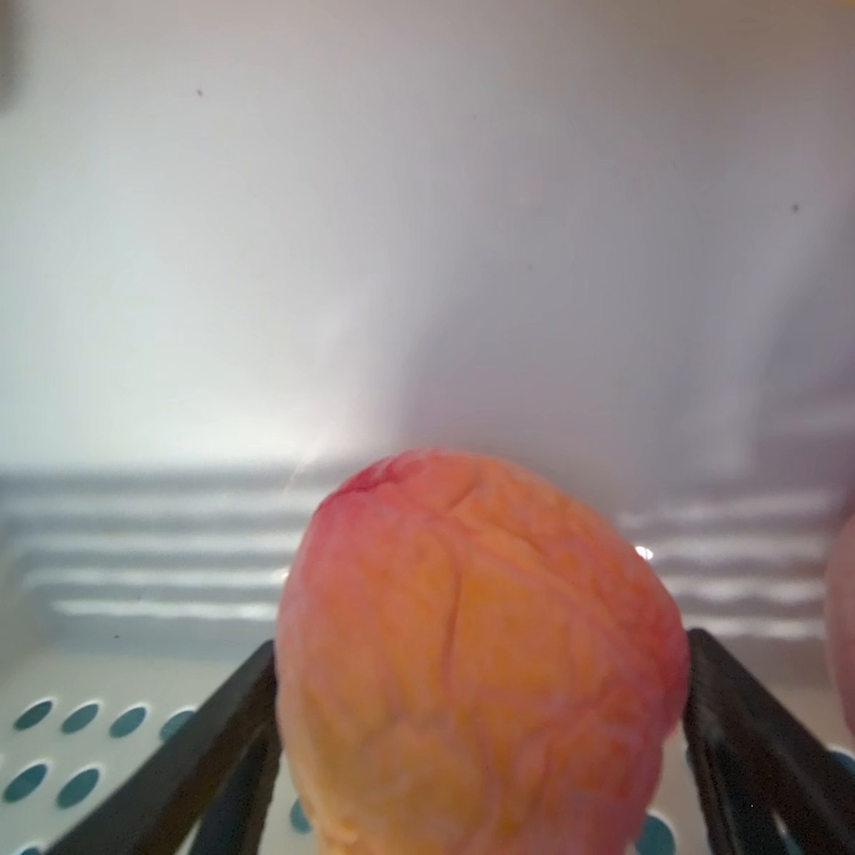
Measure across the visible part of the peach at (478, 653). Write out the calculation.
Actual size ≈ 6.6 cm
Edges: (276, 653), (687, 653)
Size in the image = 687 - 276 = 411 px
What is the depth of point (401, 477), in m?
0.085
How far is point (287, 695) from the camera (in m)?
0.073
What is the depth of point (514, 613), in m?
0.071
